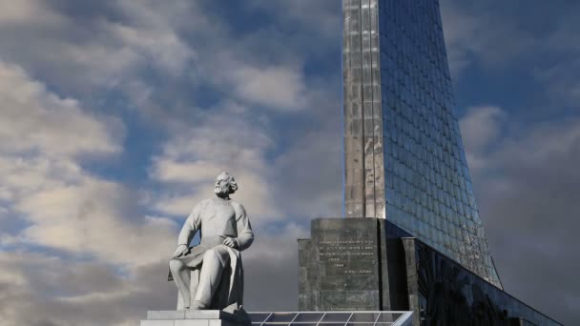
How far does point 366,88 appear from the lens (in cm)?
3853

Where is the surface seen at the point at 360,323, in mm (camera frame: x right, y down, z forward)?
(1976, 4531, 19734)

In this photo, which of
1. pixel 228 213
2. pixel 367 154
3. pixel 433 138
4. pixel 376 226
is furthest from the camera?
pixel 433 138

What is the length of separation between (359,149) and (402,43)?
943 cm

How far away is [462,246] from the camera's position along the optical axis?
45500 mm

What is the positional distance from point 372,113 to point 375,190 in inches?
169

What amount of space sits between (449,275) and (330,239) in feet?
23.6

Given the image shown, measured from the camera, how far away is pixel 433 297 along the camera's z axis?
29.9 m

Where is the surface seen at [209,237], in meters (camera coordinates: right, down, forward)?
(-1.39, 1.29, 12.09)

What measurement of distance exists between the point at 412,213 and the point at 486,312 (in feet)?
23.0

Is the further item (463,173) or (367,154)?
(463,173)

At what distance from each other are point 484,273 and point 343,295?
2371 cm

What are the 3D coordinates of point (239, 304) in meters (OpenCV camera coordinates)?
(-0.84, 2.36, 11.68)

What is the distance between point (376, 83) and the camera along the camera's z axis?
3856 centimetres

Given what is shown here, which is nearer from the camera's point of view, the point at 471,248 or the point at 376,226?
the point at 376,226

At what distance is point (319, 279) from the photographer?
27641 mm

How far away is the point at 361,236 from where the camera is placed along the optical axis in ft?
92.4

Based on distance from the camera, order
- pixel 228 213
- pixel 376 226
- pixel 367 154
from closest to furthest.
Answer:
pixel 228 213, pixel 376 226, pixel 367 154

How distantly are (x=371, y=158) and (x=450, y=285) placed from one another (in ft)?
27.3

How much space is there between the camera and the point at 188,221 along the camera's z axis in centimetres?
1244

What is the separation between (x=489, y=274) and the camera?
4894 centimetres

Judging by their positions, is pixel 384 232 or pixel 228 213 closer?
pixel 228 213

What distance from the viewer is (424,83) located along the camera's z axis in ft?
151
